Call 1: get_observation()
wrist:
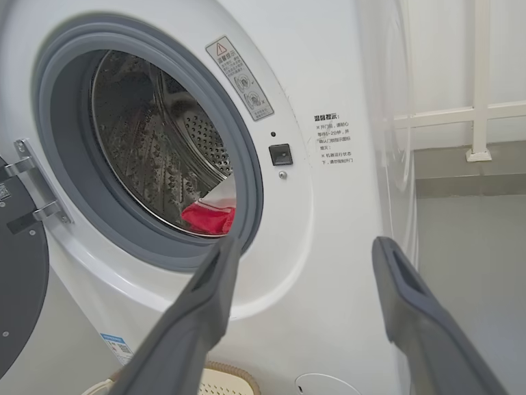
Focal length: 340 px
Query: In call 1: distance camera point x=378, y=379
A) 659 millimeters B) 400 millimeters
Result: B) 400 millimeters
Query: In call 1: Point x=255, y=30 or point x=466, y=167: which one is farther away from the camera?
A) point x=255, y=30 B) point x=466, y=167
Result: B) point x=466, y=167
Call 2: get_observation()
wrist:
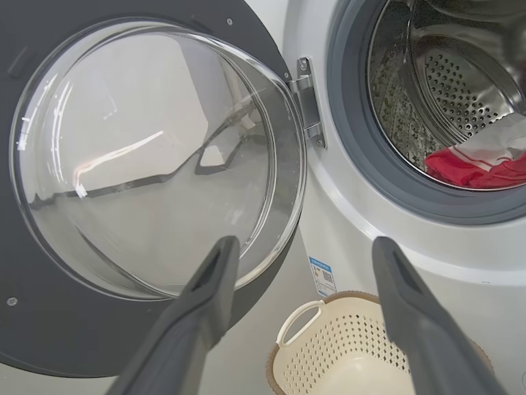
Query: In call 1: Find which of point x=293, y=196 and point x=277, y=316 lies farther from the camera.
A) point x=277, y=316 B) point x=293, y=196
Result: A) point x=277, y=316
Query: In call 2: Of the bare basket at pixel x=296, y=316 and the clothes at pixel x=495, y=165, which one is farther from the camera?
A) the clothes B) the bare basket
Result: B) the bare basket
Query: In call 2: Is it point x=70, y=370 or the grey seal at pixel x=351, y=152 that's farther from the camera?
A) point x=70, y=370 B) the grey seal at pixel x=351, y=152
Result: B) the grey seal at pixel x=351, y=152
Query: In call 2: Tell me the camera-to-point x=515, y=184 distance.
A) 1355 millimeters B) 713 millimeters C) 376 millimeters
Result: C) 376 millimeters
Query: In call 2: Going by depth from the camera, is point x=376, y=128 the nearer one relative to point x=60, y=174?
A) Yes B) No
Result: B) No
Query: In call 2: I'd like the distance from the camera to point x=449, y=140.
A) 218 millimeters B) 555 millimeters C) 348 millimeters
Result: B) 555 millimeters
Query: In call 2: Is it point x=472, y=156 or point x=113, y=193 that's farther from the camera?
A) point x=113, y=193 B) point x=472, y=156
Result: B) point x=472, y=156
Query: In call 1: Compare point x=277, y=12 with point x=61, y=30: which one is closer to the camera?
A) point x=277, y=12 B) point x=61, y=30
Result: A) point x=277, y=12
